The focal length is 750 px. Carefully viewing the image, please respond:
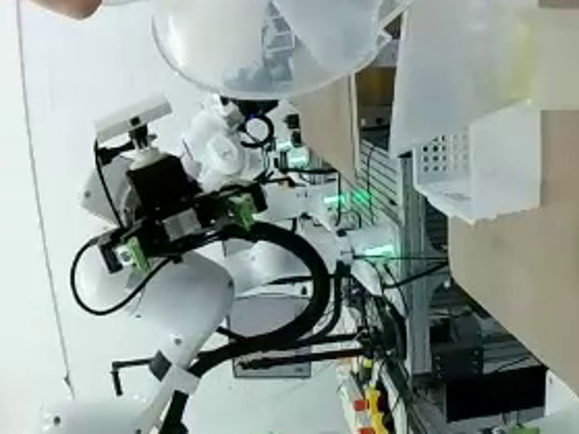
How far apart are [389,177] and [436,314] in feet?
1.528

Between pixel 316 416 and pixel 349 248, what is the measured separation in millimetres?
2179

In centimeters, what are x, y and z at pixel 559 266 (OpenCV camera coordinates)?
(25.3, 4.5, 67.4)

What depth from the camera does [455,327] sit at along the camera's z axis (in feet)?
8.052

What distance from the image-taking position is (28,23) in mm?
4275

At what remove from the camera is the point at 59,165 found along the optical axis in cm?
449.3

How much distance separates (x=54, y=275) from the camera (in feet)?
15.148

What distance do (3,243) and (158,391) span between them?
4.020 meters

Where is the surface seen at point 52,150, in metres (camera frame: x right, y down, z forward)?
(-1.456, -0.420, 4.470)

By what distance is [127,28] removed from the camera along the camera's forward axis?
14.331 feet

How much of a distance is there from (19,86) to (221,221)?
4.079 m

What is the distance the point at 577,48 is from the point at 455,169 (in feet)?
1.874

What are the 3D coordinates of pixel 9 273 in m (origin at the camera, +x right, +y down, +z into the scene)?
(-1.791, 0.330, 4.568)

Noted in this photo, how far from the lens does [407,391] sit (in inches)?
80.50

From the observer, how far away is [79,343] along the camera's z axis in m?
4.752

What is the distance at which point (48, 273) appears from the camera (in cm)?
460.8

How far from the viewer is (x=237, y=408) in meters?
3.973

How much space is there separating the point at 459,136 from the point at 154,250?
39.0 centimetres
